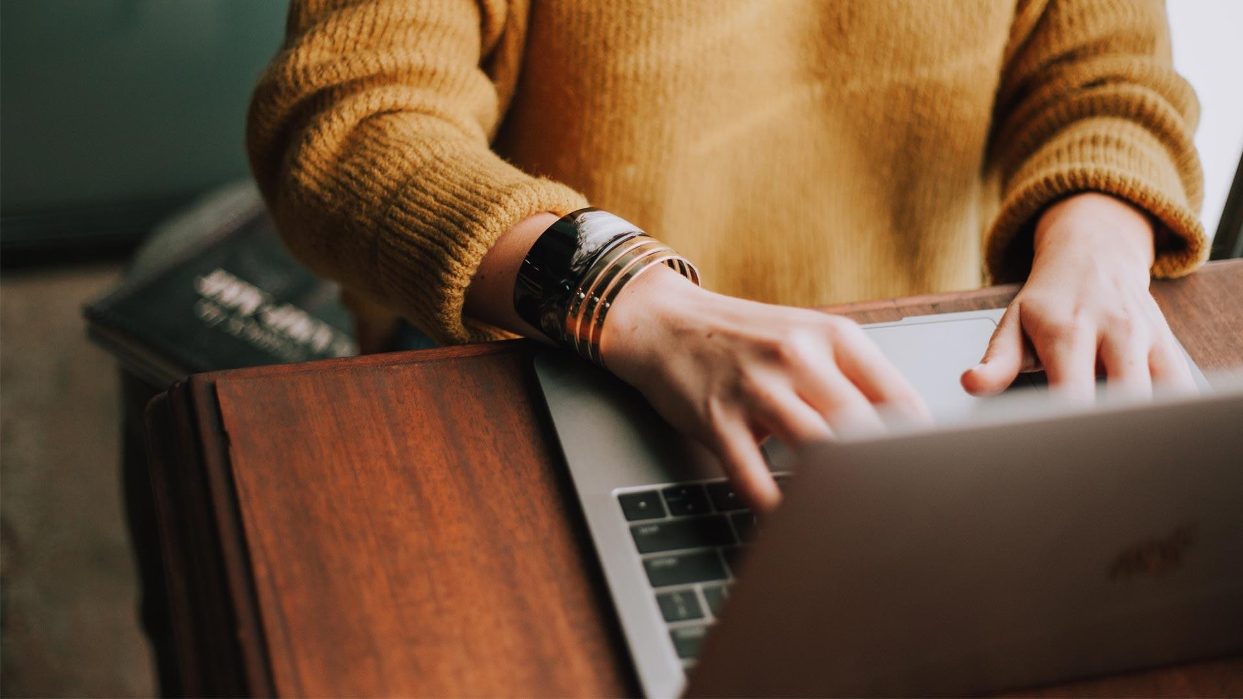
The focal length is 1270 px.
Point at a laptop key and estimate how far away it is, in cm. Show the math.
Pixel: (683, 534)
Edges: (630, 535), (732, 531)
Span in pixels = sqrt((732 - 630)^2 + (535 - 531)^2) = 102 px
Actual span: about 3.7 cm
Depth = focal length * actual span / span in pixels = 1270 * 3.7 / 102 = 46.1 cm
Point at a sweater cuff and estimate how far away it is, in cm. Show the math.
Pixel: (1106, 175)
Edges: (1002, 202), (1196, 189)
Span in pixels = sqrt((1196 - 1002)^2 + (202 - 189)^2) = 194 px
Actual span: about 10.0 cm
Depth = focal length * actual span / span in pixels = 1270 * 10.0 / 194 = 65.5 cm
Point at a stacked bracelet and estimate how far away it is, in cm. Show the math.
Pixel: (586, 275)
Edges: (522, 318), (647, 234)
Span in pixels = sqrt((647 - 522)^2 + (318 - 234)^2) = 151 px
Actual span: about 6.4 cm
Depth = focal length * actual span / span in pixels = 1270 * 6.4 / 151 = 53.8 cm
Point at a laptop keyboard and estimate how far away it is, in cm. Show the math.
Pixel: (690, 551)
Edges: (687, 668), (690, 484)
Span in pixels = sqrt((690 - 687)^2 + (668 - 484)^2) = 184 px
Actual span: about 6.7 cm
Depth = focal length * actual span / span in pixels = 1270 * 6.7 / 184 = 46.2 cm
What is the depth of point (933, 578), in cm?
39.4
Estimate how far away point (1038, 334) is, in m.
0.547
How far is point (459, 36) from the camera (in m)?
0.651
